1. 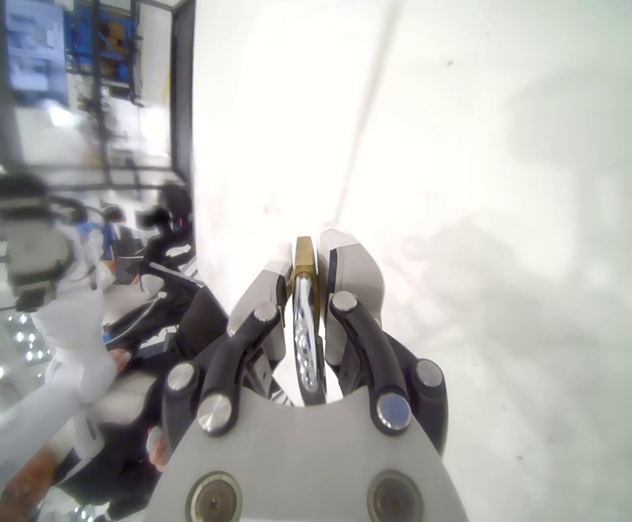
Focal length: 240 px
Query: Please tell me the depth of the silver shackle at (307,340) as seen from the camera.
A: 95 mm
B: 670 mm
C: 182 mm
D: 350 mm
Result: A
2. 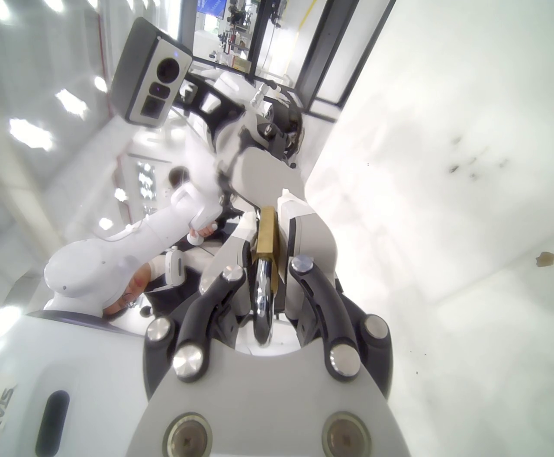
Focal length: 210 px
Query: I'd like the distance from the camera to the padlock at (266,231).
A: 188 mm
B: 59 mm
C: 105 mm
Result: C
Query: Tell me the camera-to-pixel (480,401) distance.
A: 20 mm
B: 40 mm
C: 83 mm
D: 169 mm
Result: D
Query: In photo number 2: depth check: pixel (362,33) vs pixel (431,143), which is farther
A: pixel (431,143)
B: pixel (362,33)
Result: B
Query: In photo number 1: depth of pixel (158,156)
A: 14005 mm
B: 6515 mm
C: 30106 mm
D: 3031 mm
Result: D
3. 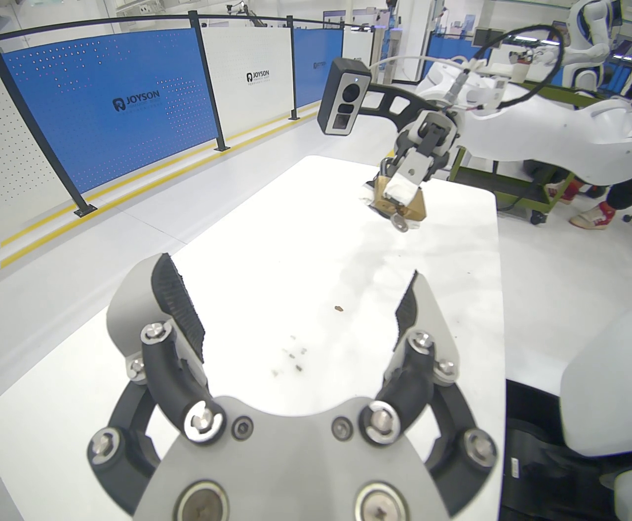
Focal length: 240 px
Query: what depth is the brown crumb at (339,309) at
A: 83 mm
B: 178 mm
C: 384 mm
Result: C
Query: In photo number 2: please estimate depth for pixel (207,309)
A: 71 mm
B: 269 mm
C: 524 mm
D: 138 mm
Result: A
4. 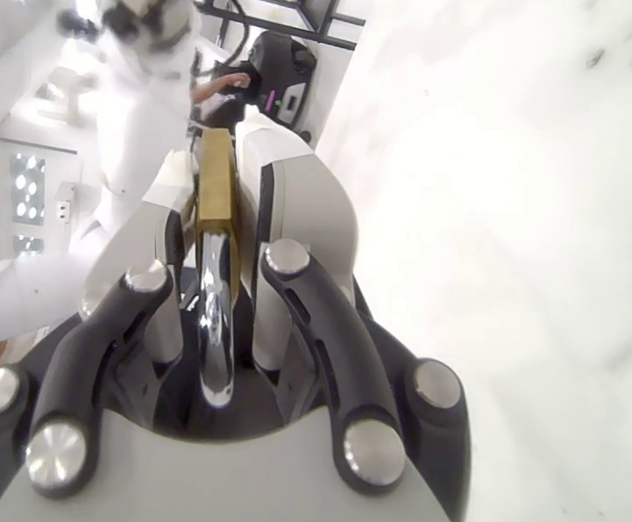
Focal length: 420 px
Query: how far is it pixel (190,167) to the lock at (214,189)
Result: 10 mm
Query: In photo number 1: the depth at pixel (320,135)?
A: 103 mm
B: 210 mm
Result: B
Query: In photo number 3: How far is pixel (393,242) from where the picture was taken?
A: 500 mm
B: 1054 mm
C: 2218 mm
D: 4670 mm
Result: A
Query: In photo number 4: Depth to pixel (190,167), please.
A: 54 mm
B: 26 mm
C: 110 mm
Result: C
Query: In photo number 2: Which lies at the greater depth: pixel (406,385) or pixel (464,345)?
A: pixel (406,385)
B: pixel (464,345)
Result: A
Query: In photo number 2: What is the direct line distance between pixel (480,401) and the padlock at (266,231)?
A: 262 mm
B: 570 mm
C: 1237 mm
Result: A
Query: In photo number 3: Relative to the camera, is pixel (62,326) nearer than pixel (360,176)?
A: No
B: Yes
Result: A
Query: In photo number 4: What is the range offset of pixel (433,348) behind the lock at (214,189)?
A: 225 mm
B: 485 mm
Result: A
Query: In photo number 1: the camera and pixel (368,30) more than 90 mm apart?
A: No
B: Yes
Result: B
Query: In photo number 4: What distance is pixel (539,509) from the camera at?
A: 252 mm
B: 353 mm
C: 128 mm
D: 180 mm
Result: A
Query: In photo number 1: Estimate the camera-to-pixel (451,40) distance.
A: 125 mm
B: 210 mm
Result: A
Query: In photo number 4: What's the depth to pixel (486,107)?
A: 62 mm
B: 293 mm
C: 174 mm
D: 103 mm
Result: B
